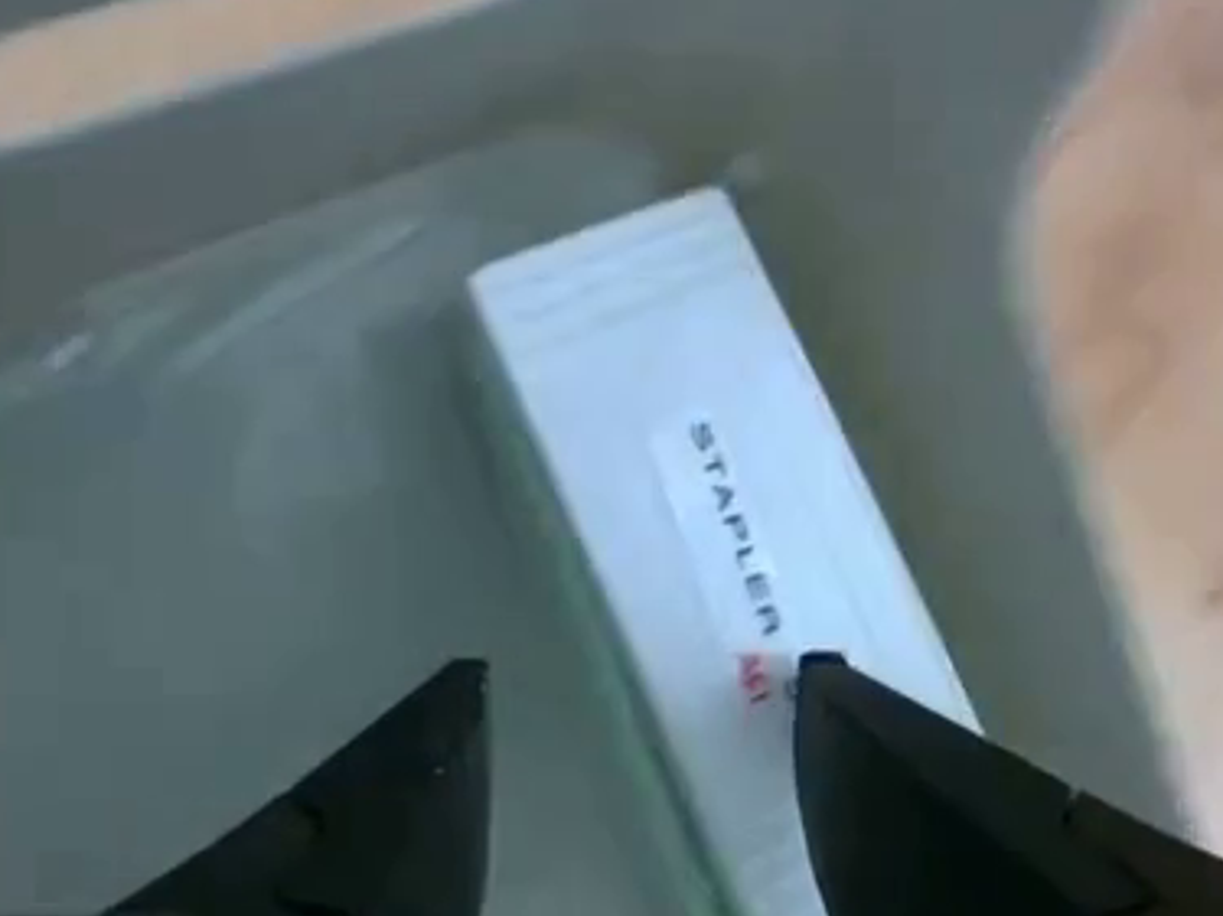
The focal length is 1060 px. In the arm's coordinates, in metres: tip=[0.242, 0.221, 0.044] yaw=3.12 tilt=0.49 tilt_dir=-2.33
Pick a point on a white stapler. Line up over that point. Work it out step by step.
White stapler: pixel (741, 614)
Spot straight below the gripper: (634, 693)
Gap right in the image: about 0.011 m
Gap up in the image: about 0.007 m
Image right, in the arm's axes = (cos(yaw), sin(yaw)) = (cos(3.12), sin(3.12)) = (-1.000, 0.022)
Image up, in the arm's axes = (-sin(yaw), cos(yaw)) = (-0.022, -1.000)
Move = gap right * image right + gap up * image up = 0.011 * (-1.000, 0.022) + 0.007 * (-0.022, -1.000) = (-0.011, -0.007) m
Target = tip + move = (0.242, 0.221) + (-0.011, -0.007) = (0.231, 0.214) m
Length of the move = sqrt((-0.011)^2 + (-0.007)^2) = 0.013 m
Already lined up (within 0.02 m)? 0.013 < 0.02, so yes
